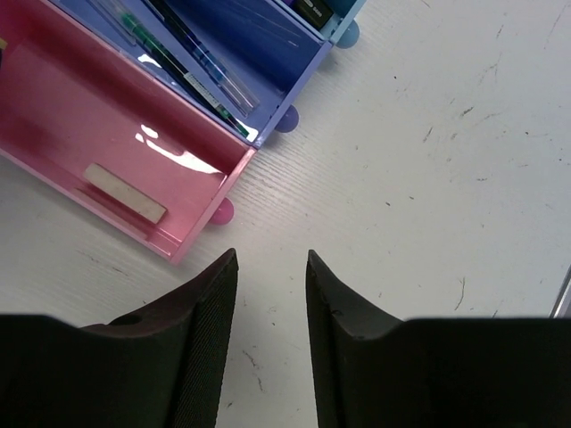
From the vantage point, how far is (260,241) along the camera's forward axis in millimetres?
262

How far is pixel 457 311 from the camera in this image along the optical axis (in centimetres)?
29.8

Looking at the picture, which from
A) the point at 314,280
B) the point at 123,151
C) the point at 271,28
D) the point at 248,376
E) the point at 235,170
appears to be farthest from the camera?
the point at 248,376

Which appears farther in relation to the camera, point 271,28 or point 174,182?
point 174,182

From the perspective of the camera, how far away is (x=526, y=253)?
0.313m

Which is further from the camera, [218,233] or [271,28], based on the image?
[218,233]

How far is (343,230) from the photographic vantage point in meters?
0.276

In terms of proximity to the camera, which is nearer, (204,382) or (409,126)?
(204,382)

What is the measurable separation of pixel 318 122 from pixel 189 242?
0.484ft

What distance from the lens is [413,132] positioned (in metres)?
0.288

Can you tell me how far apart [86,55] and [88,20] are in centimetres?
4.1

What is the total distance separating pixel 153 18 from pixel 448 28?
238mm

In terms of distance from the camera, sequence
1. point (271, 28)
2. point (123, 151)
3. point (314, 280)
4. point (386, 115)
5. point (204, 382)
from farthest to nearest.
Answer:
point (386, 115)
point (123, 151)
point (271, 28)
point (314, 280)
point (204, 382)

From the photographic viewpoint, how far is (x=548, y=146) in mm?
317

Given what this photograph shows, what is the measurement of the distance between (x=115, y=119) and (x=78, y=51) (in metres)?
0.045

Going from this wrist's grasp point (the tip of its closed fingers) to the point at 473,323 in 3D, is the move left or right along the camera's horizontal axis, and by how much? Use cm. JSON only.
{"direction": "right", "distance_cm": 2.5}

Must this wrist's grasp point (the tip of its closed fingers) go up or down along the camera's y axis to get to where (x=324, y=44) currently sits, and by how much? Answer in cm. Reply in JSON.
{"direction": "up", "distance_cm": 11.4}

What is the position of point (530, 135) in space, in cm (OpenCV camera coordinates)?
(22.2, -7.5, 31.3)

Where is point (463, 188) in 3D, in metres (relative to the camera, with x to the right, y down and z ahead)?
(0.153, -0.026, 0.299)

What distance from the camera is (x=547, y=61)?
1.038 feet

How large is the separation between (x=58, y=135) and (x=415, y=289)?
0.289 metres

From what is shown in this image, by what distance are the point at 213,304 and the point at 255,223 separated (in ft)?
0.537

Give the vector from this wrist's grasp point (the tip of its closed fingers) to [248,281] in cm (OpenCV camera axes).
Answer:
(-2.1, 3.0, 11.1)

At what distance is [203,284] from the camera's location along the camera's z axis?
4.09 inches

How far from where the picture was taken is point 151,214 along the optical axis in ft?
0.736

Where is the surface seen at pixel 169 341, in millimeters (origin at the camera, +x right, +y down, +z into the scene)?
(-21, 22, 63)

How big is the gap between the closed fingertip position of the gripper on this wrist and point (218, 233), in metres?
0.115
